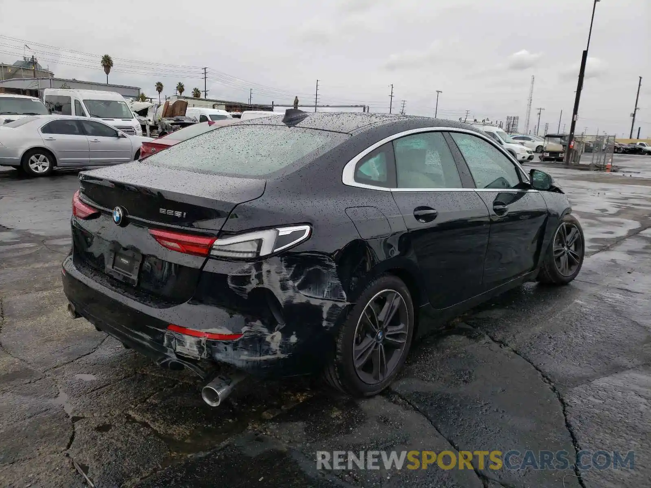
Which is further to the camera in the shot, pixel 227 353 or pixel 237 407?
pixel 237 407

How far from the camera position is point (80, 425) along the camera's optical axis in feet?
8.59

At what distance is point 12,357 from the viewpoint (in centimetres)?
332

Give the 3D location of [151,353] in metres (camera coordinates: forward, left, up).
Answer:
(2.54, 0.87, -0.54)

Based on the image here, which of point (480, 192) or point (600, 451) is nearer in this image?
point (600, 451)

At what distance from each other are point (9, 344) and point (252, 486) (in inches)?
90.0

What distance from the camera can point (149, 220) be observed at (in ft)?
8.23

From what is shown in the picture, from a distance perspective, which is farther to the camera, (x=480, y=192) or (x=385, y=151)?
(x=480, y=192)

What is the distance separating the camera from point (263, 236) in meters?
2.34

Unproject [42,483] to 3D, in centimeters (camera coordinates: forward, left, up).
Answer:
(220, 122, -104)

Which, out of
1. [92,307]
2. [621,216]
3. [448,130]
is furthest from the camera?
[621,216]

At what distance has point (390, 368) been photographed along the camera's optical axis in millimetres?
3049

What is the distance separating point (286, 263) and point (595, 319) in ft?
10.5

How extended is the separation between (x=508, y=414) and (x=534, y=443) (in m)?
0.26

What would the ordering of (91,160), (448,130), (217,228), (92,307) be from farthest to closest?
(91,160) > (448,130) > (92,307) > (217,228)

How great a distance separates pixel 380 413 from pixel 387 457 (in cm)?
37

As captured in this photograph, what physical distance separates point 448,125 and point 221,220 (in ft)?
6.80

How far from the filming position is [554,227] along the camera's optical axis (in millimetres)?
4711

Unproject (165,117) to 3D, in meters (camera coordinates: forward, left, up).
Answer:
(25.97, 8.16, 6.44)

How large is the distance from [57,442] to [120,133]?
12689 millimetres

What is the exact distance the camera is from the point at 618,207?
11305 millimetres

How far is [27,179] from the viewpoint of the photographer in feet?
39.8

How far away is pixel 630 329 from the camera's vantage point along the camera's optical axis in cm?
412
